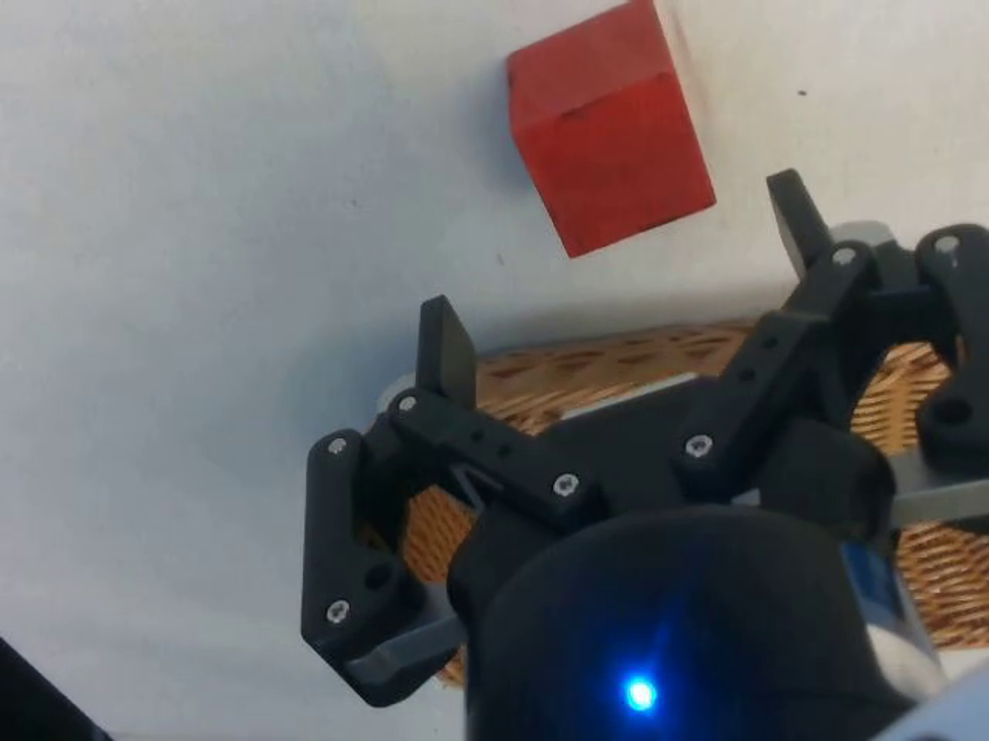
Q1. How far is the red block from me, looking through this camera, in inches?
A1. 10.4 inches.

